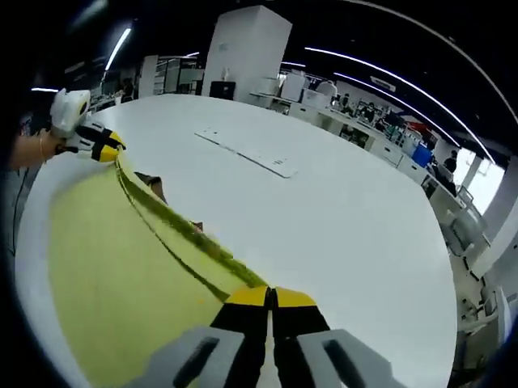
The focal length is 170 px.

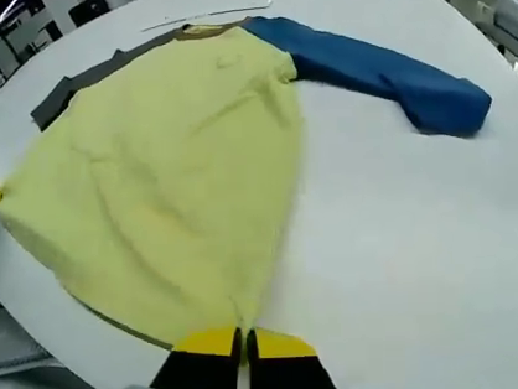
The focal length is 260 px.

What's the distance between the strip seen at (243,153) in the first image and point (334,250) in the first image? 9.8 inches
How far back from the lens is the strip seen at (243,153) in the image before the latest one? 13.0 inches
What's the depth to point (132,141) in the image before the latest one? 12.3 inches
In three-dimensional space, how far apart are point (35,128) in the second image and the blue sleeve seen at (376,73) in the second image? 20.7 inches
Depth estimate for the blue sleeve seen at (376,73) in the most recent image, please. 8.6 inches
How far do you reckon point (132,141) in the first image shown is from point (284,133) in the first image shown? 17.9 inches
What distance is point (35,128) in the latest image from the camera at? 13.1 inches
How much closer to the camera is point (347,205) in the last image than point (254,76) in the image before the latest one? 78.7 inches
